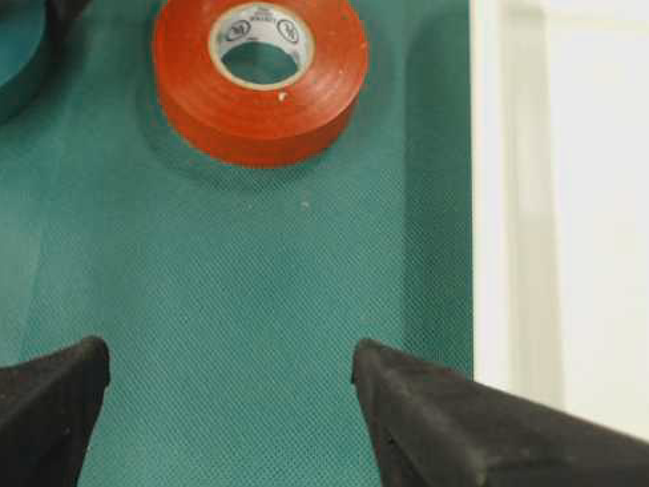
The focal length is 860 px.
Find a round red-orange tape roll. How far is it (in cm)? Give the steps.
Pixel: (245, 124)
Edges: (157, 83), (362, 83)
Size in the image = 362 - 157 = 205 px
Physical size ≈ 6.9 cm
Distance from the camera = focal length * physical size / size in the image = 860 * 6.9 / 205 = 28.9 cm
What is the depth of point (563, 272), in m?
0.291
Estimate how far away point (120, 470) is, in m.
0.260
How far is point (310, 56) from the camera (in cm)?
29.6
